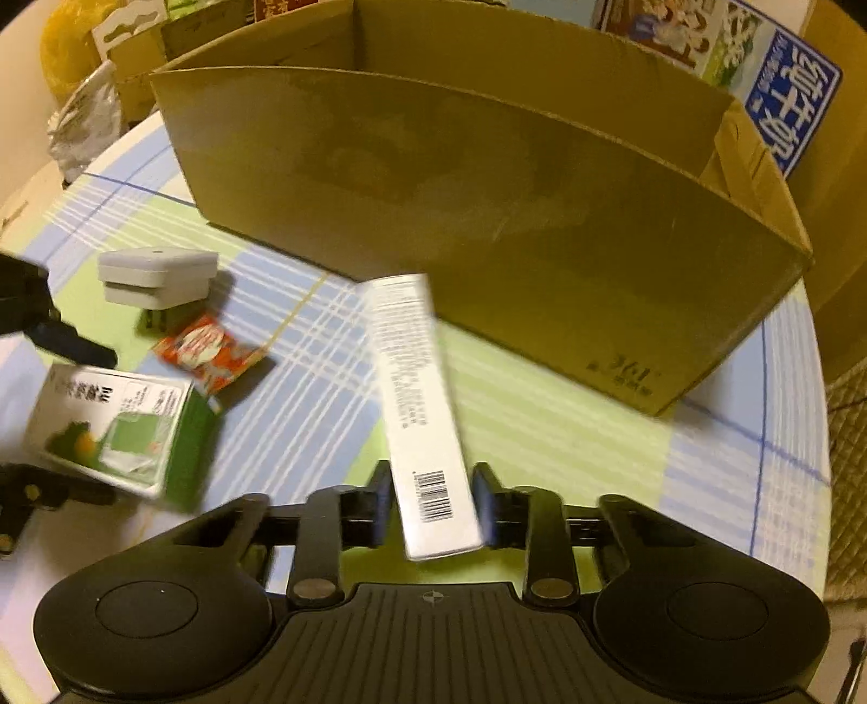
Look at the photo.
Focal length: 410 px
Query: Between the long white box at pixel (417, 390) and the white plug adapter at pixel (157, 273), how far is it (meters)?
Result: 0.144 m
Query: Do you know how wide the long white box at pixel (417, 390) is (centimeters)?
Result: 2.4 cm
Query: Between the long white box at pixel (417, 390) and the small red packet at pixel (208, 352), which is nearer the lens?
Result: the long white box
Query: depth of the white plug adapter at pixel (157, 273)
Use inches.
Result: 6.5 in
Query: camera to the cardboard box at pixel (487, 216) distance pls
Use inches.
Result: 5.7 in
